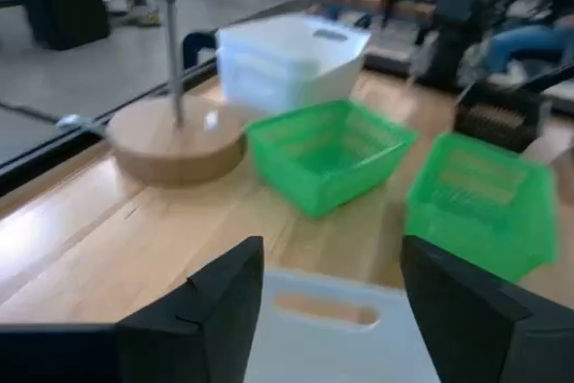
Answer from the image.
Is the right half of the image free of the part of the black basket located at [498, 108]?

no

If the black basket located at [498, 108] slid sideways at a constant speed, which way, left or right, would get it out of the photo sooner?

right

